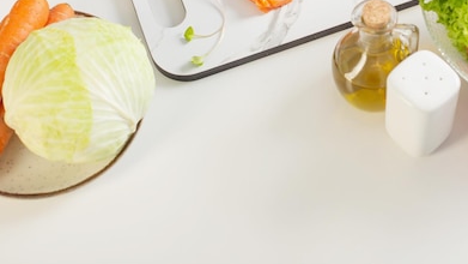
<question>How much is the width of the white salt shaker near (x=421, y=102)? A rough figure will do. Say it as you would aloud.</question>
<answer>Six centimetres</answer>
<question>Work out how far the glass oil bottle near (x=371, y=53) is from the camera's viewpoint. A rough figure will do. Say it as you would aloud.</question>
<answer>One hundred eight centimetres</answer>
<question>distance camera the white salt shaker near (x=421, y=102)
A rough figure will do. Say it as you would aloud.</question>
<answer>One hundred two centimetres</answer>
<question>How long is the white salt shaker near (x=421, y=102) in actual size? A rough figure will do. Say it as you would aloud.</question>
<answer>Nine centimetres</answer>
